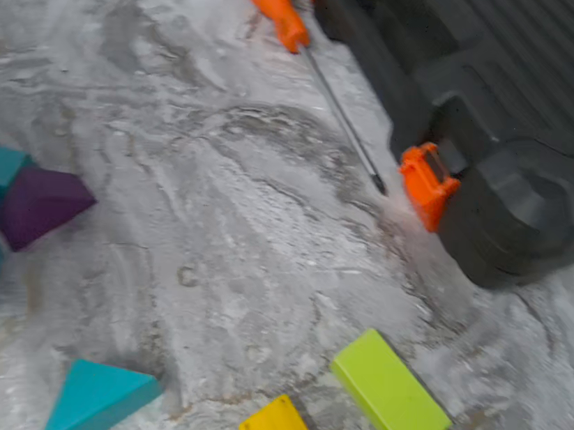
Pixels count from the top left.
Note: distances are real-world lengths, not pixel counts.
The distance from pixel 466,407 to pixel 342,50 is 11 inches.
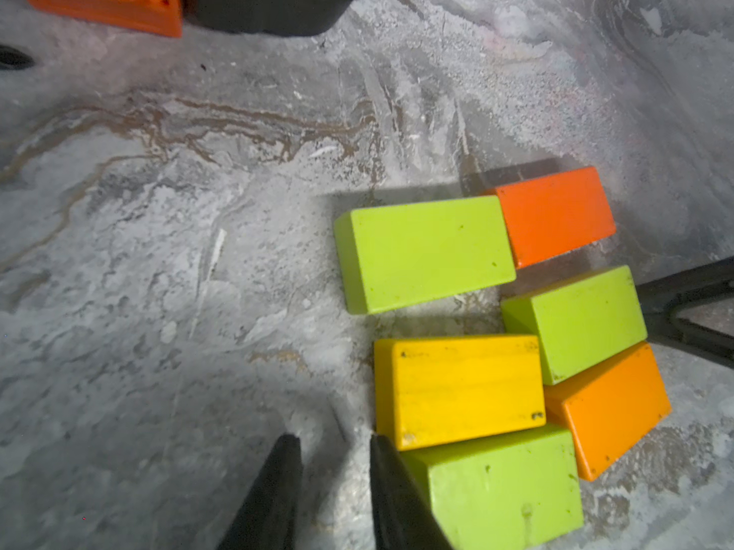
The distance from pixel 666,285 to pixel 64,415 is 9 inches.
